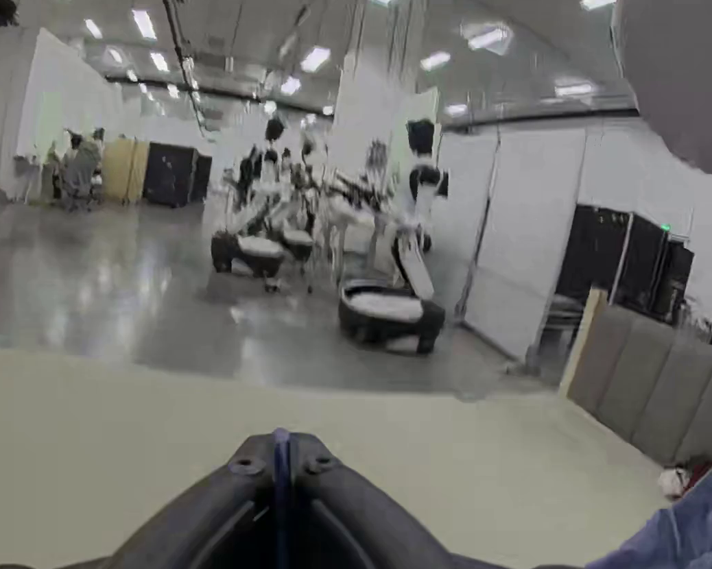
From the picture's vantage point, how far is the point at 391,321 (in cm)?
249.8

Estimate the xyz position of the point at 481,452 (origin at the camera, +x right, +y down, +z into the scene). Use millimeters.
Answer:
(300, 382, 831)

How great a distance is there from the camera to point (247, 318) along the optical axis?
2647 mm

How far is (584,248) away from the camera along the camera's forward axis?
4041mm

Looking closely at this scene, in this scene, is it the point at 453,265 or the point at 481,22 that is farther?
the point at 481,22

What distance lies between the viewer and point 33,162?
459.3cm

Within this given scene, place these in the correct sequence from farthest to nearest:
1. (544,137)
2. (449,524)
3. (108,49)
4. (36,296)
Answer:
(108,49) → (544,137) → (36,296) → (449,524)

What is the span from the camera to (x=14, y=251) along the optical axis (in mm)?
2606

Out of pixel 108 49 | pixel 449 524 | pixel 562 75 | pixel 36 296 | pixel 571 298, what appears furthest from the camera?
pixel 562 75

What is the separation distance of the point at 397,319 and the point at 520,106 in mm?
8475

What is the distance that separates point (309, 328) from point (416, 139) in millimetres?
1499

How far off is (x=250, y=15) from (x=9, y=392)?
8995 millimetres

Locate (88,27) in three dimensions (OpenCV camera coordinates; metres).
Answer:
(-4.899, -5.036, 5.120)

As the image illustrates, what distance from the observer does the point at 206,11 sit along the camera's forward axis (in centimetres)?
667.7

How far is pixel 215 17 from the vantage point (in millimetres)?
6827

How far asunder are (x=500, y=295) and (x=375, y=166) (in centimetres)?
336.9

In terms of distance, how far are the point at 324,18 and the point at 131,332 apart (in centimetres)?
679.9

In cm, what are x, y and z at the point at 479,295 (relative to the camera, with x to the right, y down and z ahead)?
(110.1, 9.8, 340.2)

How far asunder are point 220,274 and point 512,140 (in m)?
2.951

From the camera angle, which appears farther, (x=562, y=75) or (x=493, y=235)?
(x=562, y=75)

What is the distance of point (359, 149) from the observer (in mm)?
5743

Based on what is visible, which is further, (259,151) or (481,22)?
(481,22)

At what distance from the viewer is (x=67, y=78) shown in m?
5.160
